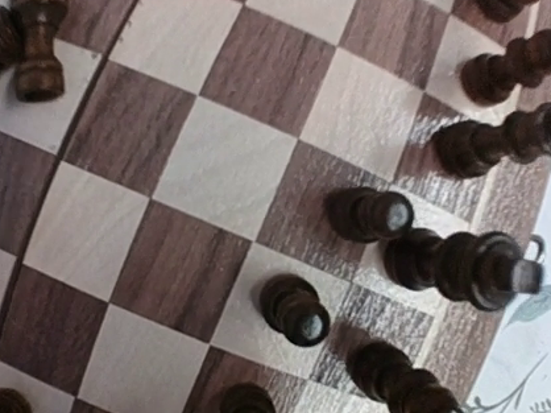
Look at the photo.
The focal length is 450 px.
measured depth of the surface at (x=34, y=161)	11.2 cm.
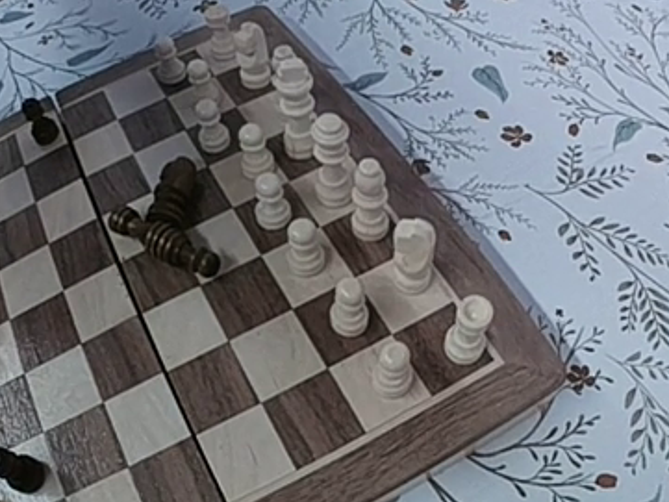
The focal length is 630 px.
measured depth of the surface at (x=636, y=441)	24.7 cm.
